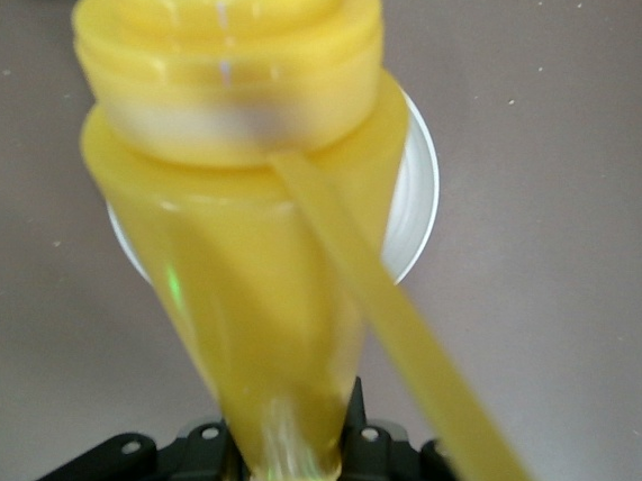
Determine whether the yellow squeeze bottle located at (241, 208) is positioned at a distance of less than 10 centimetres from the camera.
yep
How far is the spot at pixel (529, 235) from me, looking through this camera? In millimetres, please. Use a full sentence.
The spot at pixel (529, 235) has a depth from the camera of 327 millimetres.
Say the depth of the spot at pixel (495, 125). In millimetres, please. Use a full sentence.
The spot at pixel (495, 125) is at a depth of 278 millimetres.
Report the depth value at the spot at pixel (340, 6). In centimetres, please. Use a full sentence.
Measured from the camera, the spot at pixel (340, 6) is 21.0 centimetres away.
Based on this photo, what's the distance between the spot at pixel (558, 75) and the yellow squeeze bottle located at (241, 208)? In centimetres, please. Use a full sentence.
As the crow flies, the spot at pixel (558, 75) to the yellow squeeze bottle located at (241, 208) is 26.1 centimetres.
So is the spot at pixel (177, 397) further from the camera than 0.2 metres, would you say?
yep
